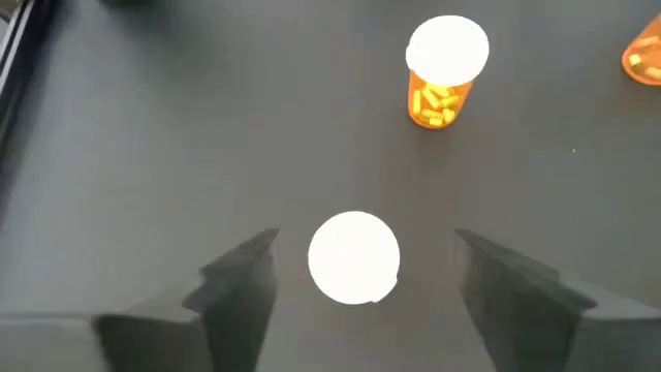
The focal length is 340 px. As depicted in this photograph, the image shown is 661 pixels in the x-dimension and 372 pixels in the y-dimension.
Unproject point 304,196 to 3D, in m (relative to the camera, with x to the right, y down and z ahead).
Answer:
(-0.022, 0.006, 0.247)

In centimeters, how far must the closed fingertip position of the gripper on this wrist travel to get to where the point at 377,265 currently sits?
5.6

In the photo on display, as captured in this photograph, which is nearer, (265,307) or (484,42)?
(265,307)

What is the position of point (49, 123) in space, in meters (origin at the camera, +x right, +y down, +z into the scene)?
(-0.260, -0.060, 0.302)

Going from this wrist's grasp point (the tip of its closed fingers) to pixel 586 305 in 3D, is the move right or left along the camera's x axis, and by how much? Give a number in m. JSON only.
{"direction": "right", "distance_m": 0.035}

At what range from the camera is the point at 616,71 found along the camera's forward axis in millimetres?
244

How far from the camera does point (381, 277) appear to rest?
0.160 metres

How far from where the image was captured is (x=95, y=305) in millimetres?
244

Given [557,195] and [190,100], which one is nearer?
[557,195]

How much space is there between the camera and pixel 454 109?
0.225 meters

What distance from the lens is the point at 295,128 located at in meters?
0.266

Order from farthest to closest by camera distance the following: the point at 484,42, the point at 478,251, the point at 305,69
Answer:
the point at 305,69
the point at 484,42
the point at 478,251

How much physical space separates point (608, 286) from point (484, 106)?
14.1cm

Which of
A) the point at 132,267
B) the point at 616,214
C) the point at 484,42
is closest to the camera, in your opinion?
the point at 484,42

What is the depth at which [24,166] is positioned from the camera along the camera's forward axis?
29.1cm

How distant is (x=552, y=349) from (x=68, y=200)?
1.105 ft

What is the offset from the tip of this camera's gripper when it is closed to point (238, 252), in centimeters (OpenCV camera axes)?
(-3.5, -0.3, -2.2)

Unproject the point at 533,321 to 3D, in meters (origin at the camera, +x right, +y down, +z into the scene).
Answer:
(0.041, 0.027, 0.067)

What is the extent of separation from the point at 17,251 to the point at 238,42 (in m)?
0.250

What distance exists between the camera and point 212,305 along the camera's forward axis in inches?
2.43

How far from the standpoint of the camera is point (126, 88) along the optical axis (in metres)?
0.302

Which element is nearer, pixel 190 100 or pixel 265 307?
pixel 265 307

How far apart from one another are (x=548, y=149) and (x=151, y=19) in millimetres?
368

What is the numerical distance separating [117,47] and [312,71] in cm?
19.8

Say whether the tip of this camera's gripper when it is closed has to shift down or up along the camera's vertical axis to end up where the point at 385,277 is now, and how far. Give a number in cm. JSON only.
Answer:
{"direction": "down", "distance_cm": 2.3}

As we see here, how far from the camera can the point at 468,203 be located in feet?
0.755

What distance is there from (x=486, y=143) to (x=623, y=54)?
0.409ft
